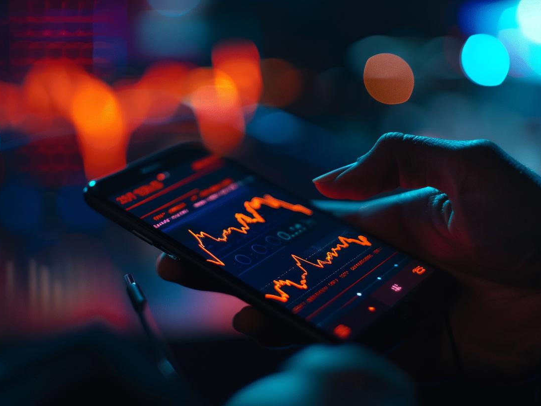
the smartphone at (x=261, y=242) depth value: 333mm.
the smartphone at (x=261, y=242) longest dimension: 160mm.
